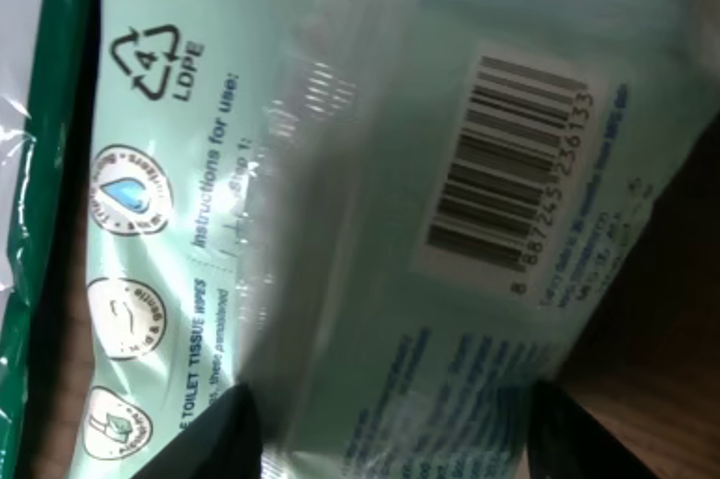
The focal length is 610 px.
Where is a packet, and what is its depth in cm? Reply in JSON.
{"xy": [493, 110], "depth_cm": 7.3}
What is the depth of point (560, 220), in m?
0.077
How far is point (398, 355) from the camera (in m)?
0.083
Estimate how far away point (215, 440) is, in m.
0.074
